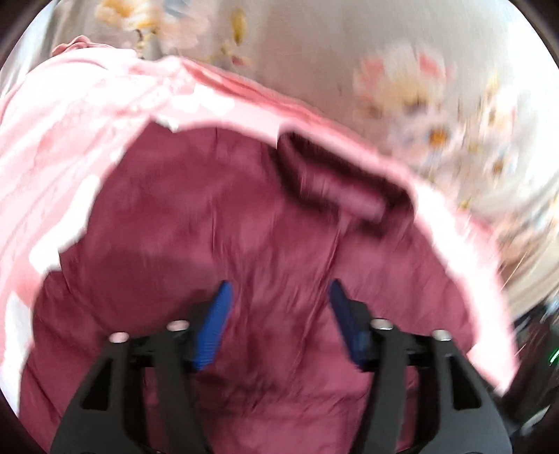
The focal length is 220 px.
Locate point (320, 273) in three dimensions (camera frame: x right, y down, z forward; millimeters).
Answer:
(39, 45, 197)

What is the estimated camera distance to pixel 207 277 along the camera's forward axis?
5.79 inches

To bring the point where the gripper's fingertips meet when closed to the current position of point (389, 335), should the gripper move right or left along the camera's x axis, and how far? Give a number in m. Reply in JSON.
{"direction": "right", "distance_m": 0.042}

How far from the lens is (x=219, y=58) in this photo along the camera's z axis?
11.95 inches

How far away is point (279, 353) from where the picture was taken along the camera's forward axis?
132mm

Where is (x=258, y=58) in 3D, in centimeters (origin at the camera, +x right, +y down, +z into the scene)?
(-3.8, -30.1, 29.9)

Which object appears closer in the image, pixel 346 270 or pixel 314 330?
pixel 314 330

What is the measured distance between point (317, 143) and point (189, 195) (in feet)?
0.566

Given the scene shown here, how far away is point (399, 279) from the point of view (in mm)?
231

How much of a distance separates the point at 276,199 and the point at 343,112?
0.274 meters

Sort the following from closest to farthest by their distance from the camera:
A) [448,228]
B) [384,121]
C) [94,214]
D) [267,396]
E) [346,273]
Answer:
1. [267,396]
2. [94,214]
3. [346,273]
4. [384,121]
5. [448,228]

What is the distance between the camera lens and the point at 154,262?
134mm

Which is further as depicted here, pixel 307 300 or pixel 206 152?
pixel 206 152

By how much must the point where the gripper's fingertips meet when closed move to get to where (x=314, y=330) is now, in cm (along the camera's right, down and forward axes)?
(2.8, 4.8, 2.5)

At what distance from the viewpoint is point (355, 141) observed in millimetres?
428

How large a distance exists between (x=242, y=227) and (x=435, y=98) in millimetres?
424

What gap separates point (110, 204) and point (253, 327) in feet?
0.504

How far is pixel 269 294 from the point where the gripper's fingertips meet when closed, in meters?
0.036

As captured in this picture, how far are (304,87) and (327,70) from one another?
5.8 centimetres

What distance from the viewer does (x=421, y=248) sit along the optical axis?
0.284 meters

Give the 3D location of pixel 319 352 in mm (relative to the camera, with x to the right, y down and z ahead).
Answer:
(31, 98, 144)

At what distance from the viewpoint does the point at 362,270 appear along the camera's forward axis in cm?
22.0

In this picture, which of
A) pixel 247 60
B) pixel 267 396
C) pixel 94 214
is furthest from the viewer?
pixel 247 60

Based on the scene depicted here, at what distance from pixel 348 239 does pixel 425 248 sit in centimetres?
16.4

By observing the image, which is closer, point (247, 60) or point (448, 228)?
point (247, 60)

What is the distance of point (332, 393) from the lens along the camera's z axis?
122 mm

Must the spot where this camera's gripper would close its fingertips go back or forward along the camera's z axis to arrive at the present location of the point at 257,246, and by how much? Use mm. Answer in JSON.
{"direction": "forward", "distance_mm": 56}
